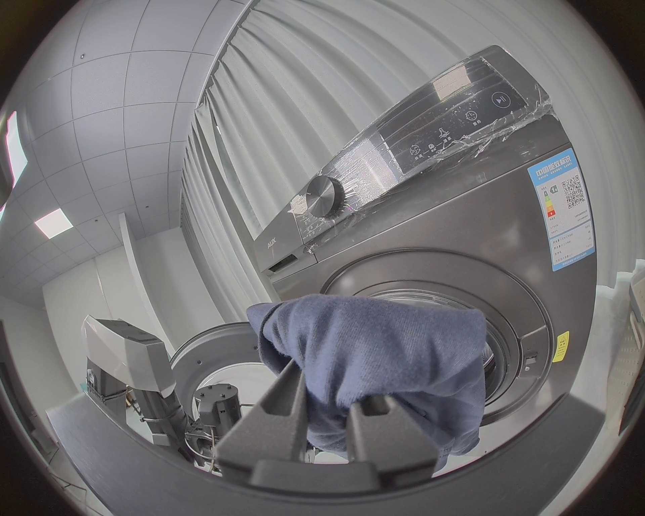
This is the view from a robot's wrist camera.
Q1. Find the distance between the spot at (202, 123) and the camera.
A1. About 127.4 centimetres.

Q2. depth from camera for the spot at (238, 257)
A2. About 145.8 centimetres.

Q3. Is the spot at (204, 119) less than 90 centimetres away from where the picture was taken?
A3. Nope.

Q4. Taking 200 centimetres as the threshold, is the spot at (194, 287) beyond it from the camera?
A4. Yep.

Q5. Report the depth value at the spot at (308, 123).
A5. About 83.7 centimetres.

